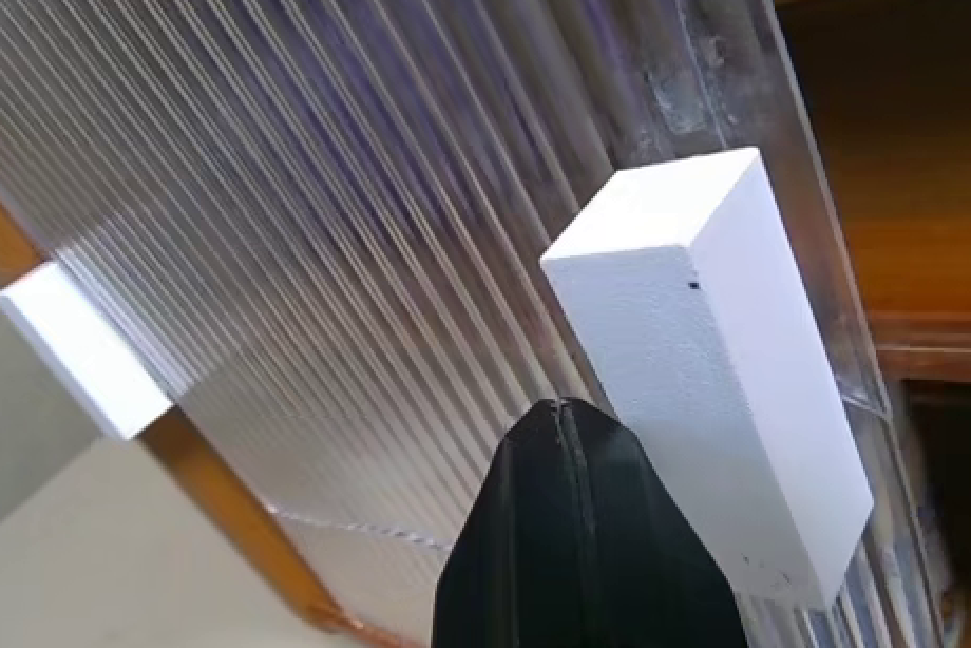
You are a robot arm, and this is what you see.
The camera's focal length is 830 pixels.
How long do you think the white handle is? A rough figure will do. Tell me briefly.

Best guess, 6 centimetres.

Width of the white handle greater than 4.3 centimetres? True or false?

False

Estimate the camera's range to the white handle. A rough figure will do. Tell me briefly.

Maybe 8 centimetres.

